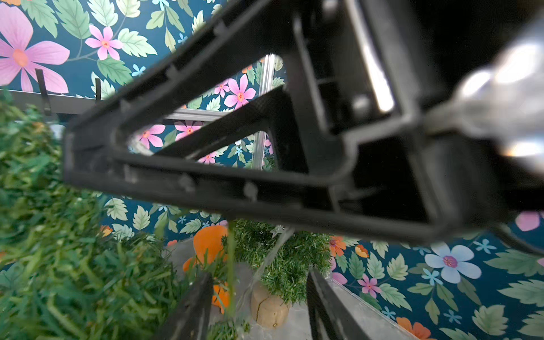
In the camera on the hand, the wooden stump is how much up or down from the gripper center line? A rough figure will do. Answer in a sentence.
In the tool frame, the wooden stump's up/down displacement from the approach line is 35 cm down.
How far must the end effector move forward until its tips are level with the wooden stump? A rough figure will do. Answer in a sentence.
Only counting the approach direction, the wooden stump is forward of the fingertip plane by 18 cm.
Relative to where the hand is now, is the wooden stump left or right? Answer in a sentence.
To line up with the wooden stump, the gripper must shift right.
